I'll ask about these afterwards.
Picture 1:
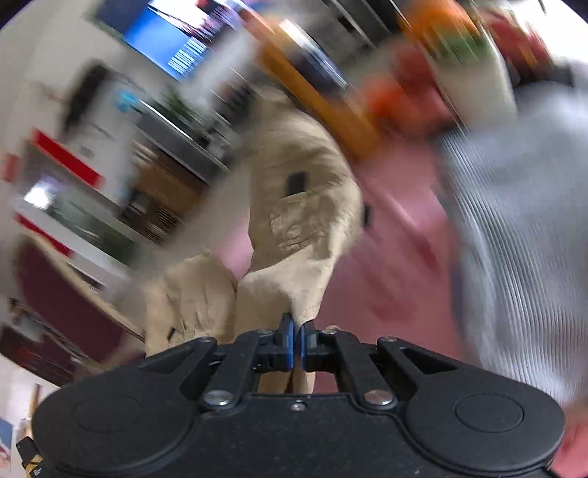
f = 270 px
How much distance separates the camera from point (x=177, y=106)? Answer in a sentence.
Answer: The picture puts point (x=177, y=106) at a depth of 1.92m.
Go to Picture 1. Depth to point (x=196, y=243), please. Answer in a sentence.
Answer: The distance between the lens and point (x=196, y=243) is 1.94m.
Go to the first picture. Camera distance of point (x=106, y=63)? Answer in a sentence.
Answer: Along the camera's viewing axis, point (x=106, y=63) is 1.48m out.
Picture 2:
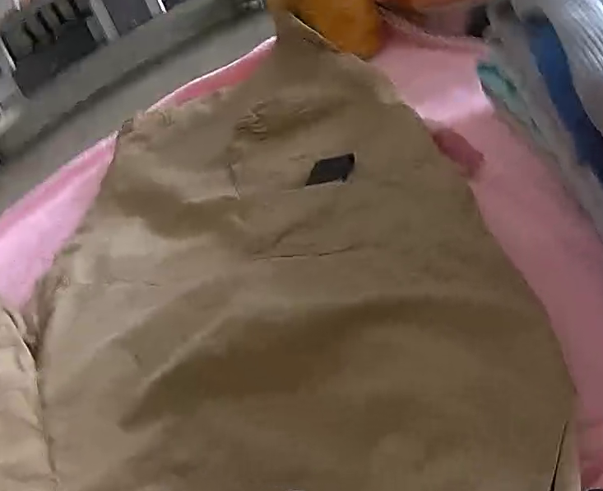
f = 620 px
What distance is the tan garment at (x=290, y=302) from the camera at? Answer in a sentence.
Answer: The picture puts the tan garment at (x=290, y=302) at a depth of 0.28m.
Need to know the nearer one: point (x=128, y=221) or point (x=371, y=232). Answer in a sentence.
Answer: Looking at point (x=128, y=221) and point (x=371, y=232), what sits nearer the lens is point (x=371, y=232).
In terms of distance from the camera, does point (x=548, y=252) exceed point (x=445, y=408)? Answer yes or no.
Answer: Yes.
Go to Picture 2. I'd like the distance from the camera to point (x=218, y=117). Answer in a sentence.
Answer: From the look of it, point (x=218, y=117) is 0.49m from the camera.
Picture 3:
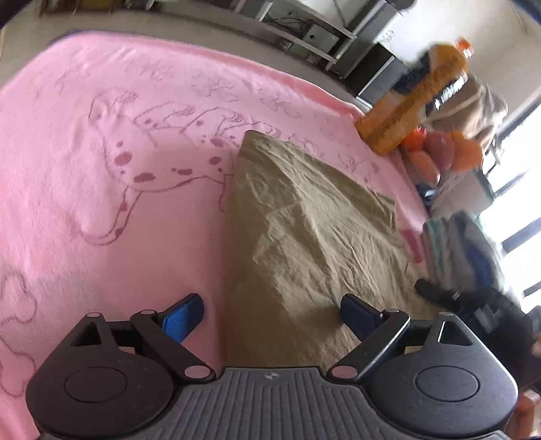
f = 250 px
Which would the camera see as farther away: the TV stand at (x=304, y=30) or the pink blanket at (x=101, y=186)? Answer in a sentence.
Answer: Comparing the pink blanket at (x=101, y=186) and the TV stand at (x=304, y=30), the more distant object is the TV stand.
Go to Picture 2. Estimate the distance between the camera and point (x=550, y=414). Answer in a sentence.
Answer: The camera is separated from point (x=550, y=414) by 0.19m.
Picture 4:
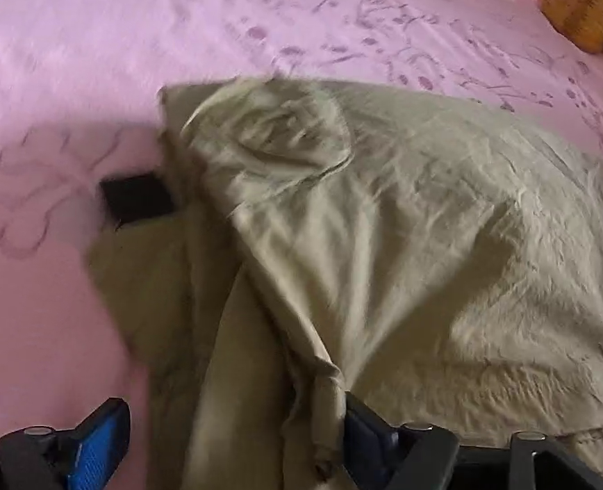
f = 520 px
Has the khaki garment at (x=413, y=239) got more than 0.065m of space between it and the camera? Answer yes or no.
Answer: Yes.
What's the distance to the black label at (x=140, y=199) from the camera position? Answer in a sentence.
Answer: In camera coordinates, the black label at (x=140, y=199) has a depth of 0.19m.
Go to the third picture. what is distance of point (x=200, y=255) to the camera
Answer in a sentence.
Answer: The picture puts point (x=200, y=255) at a depth of 0.16m.
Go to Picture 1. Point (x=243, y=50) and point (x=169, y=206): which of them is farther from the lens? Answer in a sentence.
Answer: Between point (x=243, y=50) and point (x=169, y=206), the object deeper in the scene is point (x=169, y=206).
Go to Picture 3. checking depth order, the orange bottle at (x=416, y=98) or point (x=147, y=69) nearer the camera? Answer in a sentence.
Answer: Looking at the orange bottle at (x=416, y=98) and point (x=147, y=69), what sits nearer the lens is point (x=147, y=69).
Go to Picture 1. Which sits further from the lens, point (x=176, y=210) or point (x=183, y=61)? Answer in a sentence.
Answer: Between point (x=176, y=210) and point (x=183, y=61), the one that lies farther from the camera is point (x=176, y=210).
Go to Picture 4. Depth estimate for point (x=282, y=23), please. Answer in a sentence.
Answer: The z-distance from the camera to point (x=282, y=23) is 0.32m.
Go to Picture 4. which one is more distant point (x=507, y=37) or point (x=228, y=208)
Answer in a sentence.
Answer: Given point (x=507, y=37) and point (x=228, y=208), the farther one from the lens is point (x=507, y=37).
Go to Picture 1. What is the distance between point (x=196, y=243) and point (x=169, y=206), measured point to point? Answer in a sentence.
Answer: Point (x=196, y=243) and point (x=169, y=206) sit about 0.66m from each other.
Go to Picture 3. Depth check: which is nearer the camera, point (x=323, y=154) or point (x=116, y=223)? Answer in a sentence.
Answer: Depth-wise, of point (x=323, y=154) and point (x=116, y=223), the nearer is point (x=116, y=223).
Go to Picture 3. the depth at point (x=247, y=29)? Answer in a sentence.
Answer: The z-distance from the camera to point (x=247, y=29) is 1.57m.
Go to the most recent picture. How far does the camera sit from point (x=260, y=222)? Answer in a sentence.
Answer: The estimated depth of point (x=260, y=222) from the camera is 0.15m.
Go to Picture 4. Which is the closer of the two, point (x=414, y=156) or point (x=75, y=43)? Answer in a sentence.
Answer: Of point (x=414, y=156) and point (x=75, y=43), the one in front from the camera's view is point (x=414, y=156).
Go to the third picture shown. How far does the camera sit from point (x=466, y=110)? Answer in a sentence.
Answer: The scene depth at point (x=466, y=110) is 1.00m.
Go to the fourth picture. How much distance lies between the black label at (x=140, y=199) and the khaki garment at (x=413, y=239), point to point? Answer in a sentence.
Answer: The direct distance between the black label at (x=140, y=199) and the khaki garment at (x=413, y=239) works out to 0.11m.
